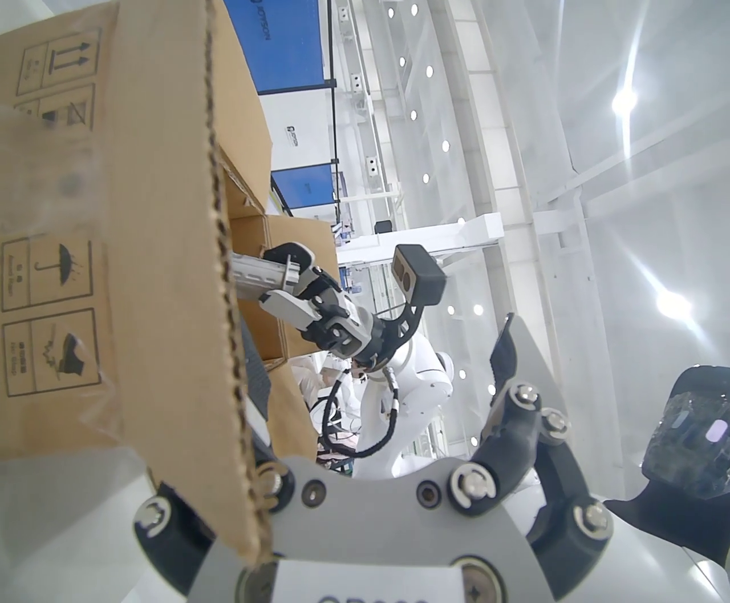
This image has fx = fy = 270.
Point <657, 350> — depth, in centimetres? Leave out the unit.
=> 362.1
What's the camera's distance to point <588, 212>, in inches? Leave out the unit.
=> 165.8
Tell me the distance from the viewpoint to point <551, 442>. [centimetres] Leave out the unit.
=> 7.7
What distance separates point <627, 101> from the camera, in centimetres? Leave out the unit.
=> 330.6
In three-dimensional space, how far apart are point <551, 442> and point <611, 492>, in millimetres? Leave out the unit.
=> 6789
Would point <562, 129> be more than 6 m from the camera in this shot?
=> no
